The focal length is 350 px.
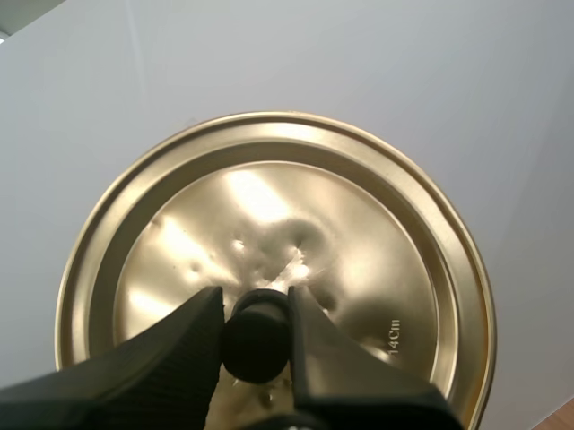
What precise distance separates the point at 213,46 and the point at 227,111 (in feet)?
0.254

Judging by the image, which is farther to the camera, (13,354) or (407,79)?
(13,354)

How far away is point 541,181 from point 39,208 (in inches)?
24.84

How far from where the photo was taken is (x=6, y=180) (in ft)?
1.394

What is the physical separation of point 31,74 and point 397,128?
442 millimetres

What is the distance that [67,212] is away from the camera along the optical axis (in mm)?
422

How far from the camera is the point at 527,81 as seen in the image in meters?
0.412

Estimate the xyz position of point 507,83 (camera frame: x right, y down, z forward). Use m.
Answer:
(0.254, -0.149, 0.408)

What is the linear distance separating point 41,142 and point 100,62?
12.1cm

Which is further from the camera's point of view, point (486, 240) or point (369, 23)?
point (486, 240)

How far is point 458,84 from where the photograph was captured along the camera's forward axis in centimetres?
39.8

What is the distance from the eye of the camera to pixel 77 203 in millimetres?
420

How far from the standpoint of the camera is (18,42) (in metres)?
0.427

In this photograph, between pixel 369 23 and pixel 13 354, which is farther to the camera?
pixel 13 354

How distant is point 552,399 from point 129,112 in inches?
28.65

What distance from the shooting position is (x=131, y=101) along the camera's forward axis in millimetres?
413

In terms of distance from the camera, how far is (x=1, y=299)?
43.1 centimetres

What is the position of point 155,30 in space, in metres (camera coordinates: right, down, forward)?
(-0.160, -0.212, 0.407)

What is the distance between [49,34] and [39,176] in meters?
0.173

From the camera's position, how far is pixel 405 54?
383mm

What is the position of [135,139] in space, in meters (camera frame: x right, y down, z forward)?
(-0.186, -0.085, 0.416)
